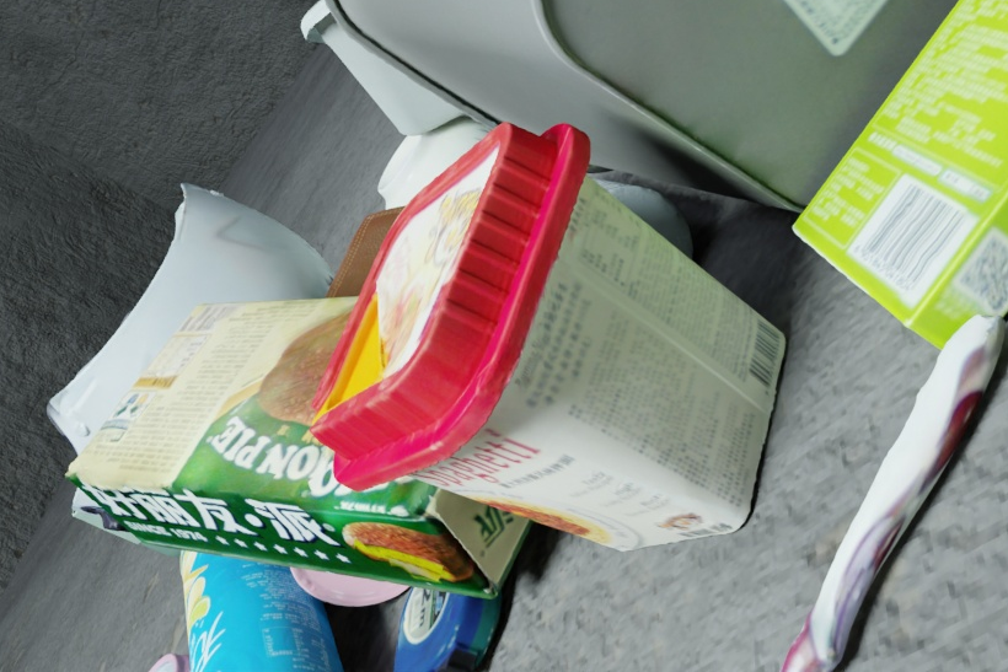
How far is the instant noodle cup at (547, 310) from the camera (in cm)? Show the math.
Opposite edges: (361, 285), (778, 378)
Real span: about 14.3 cm
Span in pixels = sqrt((778 - 361)^2 + (378 - 285)^2) = 427 px
Focal length: about 1130 px
Depth = focal length * real span / span in pixels = 1130 * 14.3 / 427 = 37.8 cm
